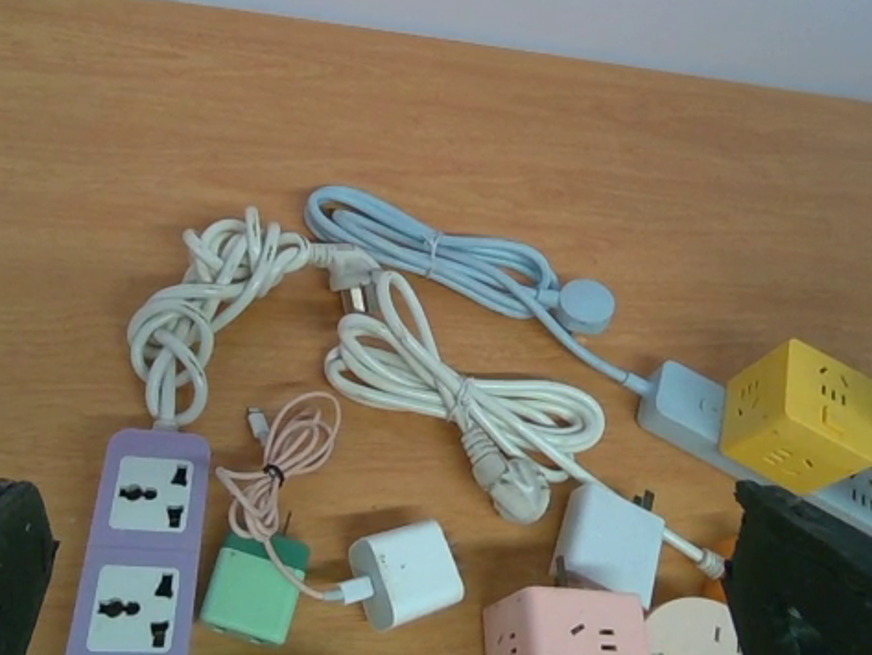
1. A person faces the camera. To push the pink cube seen at 572,654 toward the purple power strip seen at 135,561, which way should they slide it, their right or left?
right
2. If this photo were printed on clear film and viewed from the front, would the white charger seen at 408,574 be on the left or right of the pink cube seen at 572,654?
left
3. If this photo were mirrored horizontally, which would appear on the left, the white charger seen at 408,574 or the green charger seen at 251,600?
the white charger
